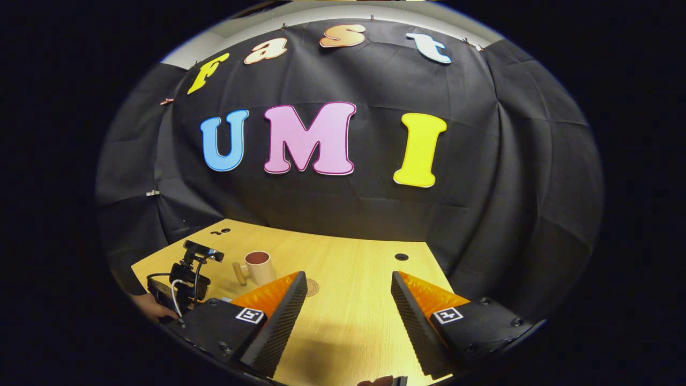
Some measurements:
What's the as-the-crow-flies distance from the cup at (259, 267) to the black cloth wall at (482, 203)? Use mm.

Measured in 3D, the distance from the cup at (259, 267) to the black cloth wall at (482, 203) is 894 millimetres.

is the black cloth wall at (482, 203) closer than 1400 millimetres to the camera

Yes.

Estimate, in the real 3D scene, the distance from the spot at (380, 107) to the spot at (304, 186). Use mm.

The spot at (380, 107) and the spot at (304, 186) are 452 millimetres apart.

